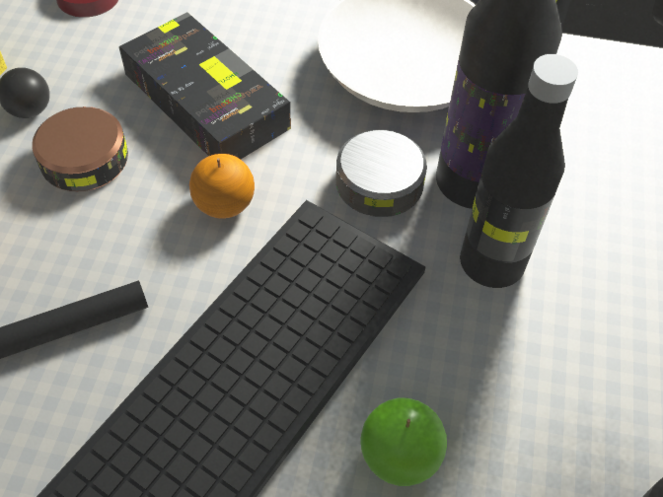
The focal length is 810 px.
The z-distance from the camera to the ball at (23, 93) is 31.1 inches.
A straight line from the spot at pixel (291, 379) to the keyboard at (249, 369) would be 1.4 inches long.
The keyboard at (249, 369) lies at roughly 25.8 inches from the camera.
